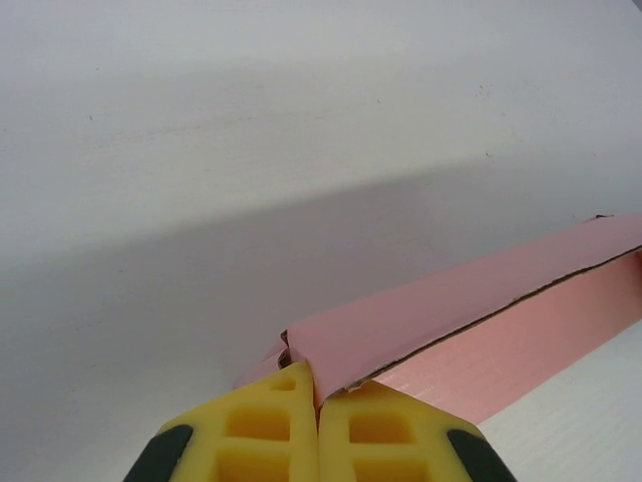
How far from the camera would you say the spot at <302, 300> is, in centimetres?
About 21.7 centimetres from the camera.
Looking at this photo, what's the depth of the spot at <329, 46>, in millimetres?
It's roughly 307 millimetres from the lens.
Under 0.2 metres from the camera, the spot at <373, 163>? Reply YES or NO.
NO.
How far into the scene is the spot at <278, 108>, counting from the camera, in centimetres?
It's roughly 26.6 centimetres from the lens.
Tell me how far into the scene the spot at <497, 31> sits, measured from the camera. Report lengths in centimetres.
Estimated at 38.7 centimetres.
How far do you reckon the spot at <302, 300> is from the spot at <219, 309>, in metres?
The distance is about 0.045 metres.
